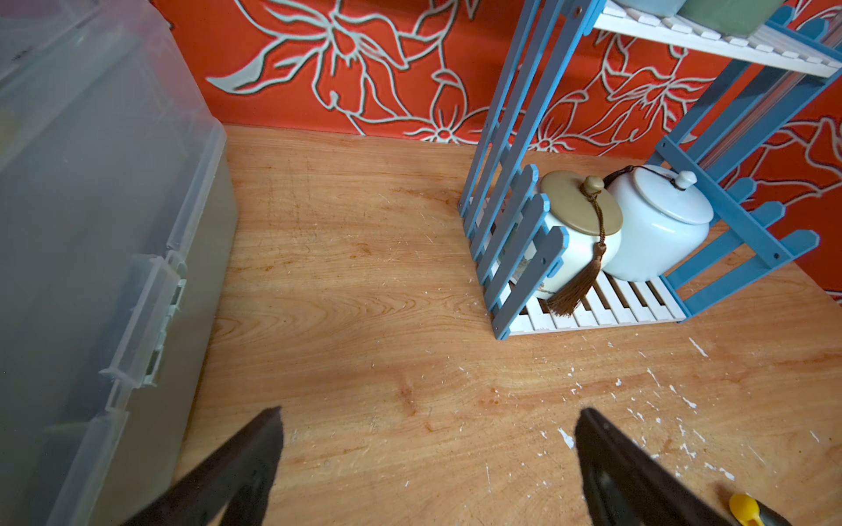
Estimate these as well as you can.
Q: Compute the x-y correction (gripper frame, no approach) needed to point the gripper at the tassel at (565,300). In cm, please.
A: right: 16.2 and down: 11.1
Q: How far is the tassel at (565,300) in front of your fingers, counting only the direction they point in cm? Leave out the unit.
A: 22.0
